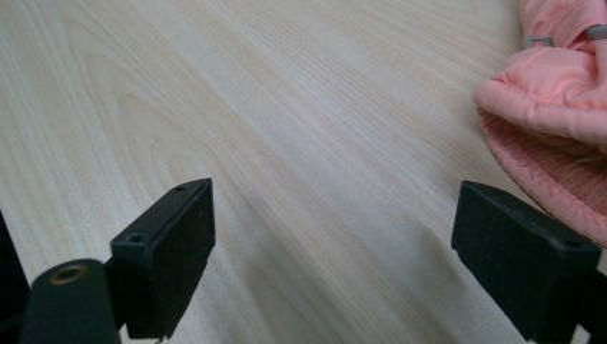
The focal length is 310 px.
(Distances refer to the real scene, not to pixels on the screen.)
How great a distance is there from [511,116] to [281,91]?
95mm

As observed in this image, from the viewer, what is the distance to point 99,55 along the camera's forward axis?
17.3 cm

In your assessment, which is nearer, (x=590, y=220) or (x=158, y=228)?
(x=158, y=228)

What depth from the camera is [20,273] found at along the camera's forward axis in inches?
5.06

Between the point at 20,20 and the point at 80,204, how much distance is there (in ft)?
0.48

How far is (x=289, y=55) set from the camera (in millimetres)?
159

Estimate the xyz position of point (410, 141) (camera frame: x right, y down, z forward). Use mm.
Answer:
(45, -13, 131)

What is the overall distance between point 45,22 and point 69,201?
133 millimetres

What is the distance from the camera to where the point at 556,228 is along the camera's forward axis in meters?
0.06

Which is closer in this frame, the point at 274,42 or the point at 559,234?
the point at 559,234

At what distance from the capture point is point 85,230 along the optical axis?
5.06 inches

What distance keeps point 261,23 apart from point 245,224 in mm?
113

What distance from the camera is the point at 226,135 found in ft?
0.46

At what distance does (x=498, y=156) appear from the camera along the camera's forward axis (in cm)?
12.0

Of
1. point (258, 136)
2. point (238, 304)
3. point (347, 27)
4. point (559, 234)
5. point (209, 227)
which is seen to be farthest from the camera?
point (347, 27)

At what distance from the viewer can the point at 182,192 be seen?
0.08 metres

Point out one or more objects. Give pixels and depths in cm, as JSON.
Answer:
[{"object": "table", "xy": [287, 108], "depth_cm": 14.5}, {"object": "pink glove", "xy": [566, 93], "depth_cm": 8.8}]

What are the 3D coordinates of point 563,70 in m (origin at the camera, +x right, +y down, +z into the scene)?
(0.078, -0.030, 0.092)
